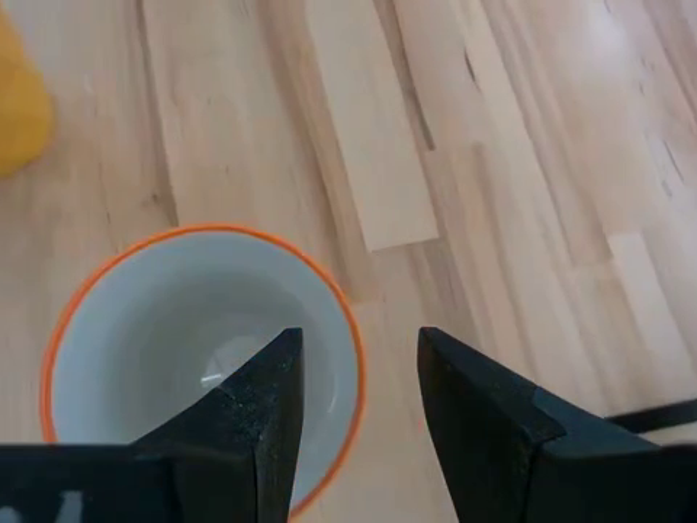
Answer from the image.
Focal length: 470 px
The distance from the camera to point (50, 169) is 23.1 centimeters.
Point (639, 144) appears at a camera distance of 29.7 centimeters.
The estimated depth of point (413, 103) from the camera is 27.7 centimeters.
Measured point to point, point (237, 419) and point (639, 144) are 31.7 centimeters apart.
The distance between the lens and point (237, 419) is 6.3 centimeters.
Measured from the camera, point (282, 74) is 26.7 centimeters away.
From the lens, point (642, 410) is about 25.4 centimeters away.
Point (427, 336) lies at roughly 10.3 centimeters from the camera.
